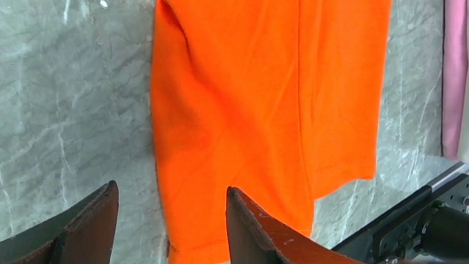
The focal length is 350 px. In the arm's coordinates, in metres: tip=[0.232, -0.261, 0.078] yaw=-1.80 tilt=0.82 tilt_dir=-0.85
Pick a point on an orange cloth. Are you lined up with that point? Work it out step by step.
Orange cloth: at (271, 24)
Where the gripper would land if it went straight down: (115, 157)
Offset right in the image ~ 0.110 m
Offset up in the image ~ 0.081 m
Image right, in the arm's axes = (cos(yaw), sin(yaw)) = (cos(-1.80), sin(-1.80)) = (-0.227, -0.974)
Image up, in the arm's axes = (-sin(yaw), cos(yaw)) = (0.974, -0.227)
Move = offset right * image right + offset up * image up = 0.110 * (-0.227, -0.974) + 0.081 * (0.974, -0.227) = (0.054, -0.126) m
Goal = tip + move = (0.232, -0.261) + (0.054, -0.126) = (0.286, -0.387) m
Distance to move = sqrt(0.054**2 + (-0.126)**2) = 0.137 m
Lined up (within 0.02 m)? 0.137 >= 0.02, so no
